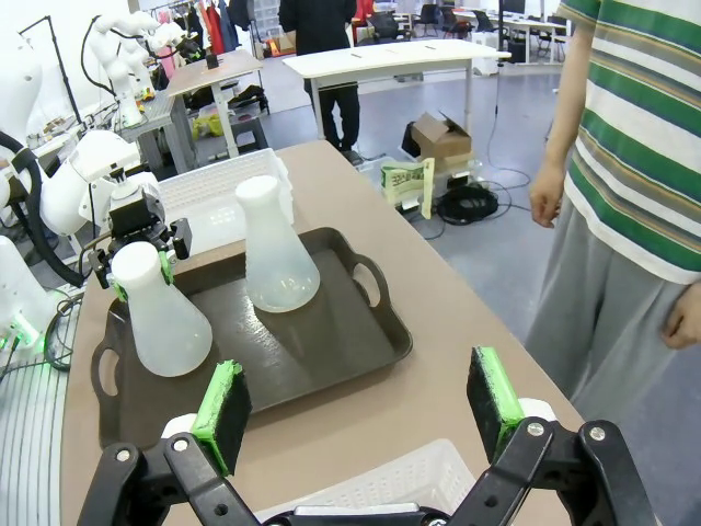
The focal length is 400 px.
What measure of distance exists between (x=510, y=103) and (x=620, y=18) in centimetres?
376.6

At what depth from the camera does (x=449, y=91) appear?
4.158 metres

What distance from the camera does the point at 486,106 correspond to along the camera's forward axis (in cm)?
356.1

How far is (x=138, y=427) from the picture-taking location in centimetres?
40.2

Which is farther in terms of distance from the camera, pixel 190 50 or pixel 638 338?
pixel 190 50

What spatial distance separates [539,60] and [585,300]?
19.250ft

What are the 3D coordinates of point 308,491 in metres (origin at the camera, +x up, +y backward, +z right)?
(-0.213, -0.344, -0.042)

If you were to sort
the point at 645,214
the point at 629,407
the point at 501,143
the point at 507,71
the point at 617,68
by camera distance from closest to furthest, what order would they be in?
the point at 617,68, the point at 645,214, the point at 629,407, the point at 501,143, the point at 507,71

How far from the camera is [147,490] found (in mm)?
82

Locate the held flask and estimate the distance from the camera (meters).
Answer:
(160, 320), 0.395 meters

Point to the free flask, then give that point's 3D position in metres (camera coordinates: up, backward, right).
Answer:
[272, 259], at (0.015, -0.476, -0.097)

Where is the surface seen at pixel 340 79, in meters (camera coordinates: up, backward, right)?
(0.921, -1.753, -0.058)

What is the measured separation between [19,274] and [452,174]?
212.9cm

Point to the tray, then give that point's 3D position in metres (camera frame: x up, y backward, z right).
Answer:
(329, 353), at (-0.098, -0.469, -0.028)

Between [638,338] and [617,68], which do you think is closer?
[617,68]

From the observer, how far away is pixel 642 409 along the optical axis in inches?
44.39

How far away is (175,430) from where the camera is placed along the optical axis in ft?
0.331

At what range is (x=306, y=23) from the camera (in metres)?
2.059

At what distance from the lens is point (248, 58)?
2.446 metres

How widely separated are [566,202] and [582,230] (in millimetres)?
66
